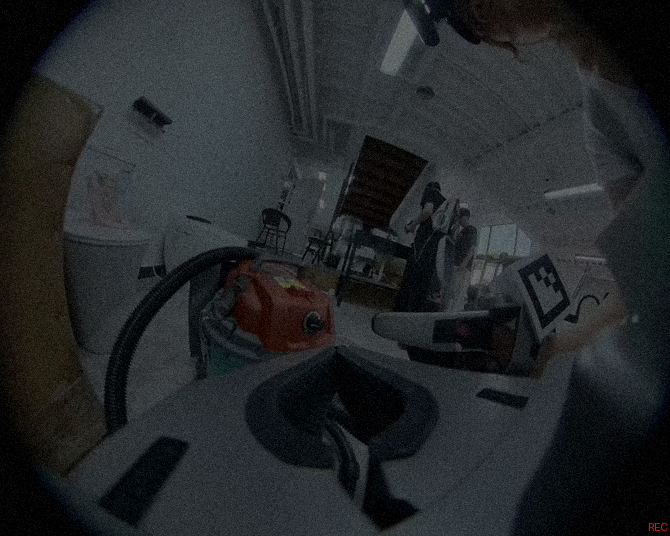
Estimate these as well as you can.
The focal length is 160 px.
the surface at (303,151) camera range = 3.00 m
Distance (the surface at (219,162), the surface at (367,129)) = 2.21 m
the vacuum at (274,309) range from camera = 0.25 m
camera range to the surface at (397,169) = 2.67 m
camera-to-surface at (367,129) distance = 1.99 m
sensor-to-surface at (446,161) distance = 2.03 m
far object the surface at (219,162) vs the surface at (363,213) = the surface at (363,213)
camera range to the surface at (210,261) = 0.30 m
